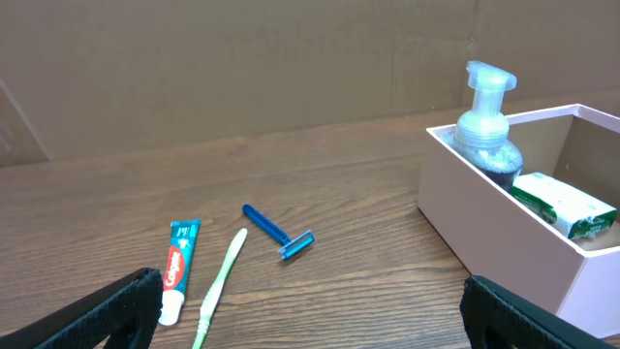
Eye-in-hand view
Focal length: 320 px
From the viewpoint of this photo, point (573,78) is 25 inches away.
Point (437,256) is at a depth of 12 inches.
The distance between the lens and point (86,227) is 16 inches.
